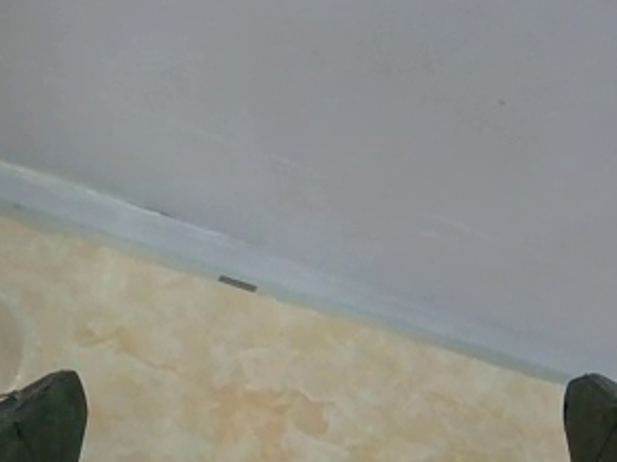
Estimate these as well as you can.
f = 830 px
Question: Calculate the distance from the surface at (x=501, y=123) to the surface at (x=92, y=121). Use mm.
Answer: Best guess: 241 millimetres.

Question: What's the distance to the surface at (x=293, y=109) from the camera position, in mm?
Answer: It's roughly 481 millimetres from the lens.

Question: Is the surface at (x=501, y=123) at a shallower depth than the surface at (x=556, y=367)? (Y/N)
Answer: Y

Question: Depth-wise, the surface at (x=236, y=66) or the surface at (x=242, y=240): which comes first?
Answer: The surface at (x=236, y=66) is nearer.

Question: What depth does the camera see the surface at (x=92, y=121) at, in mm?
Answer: Around 503 millimetres.

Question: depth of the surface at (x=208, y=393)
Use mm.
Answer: Roughly 501 millimetres.

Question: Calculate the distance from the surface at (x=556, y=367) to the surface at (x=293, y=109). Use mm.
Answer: Somewhere around 302 millimetres.

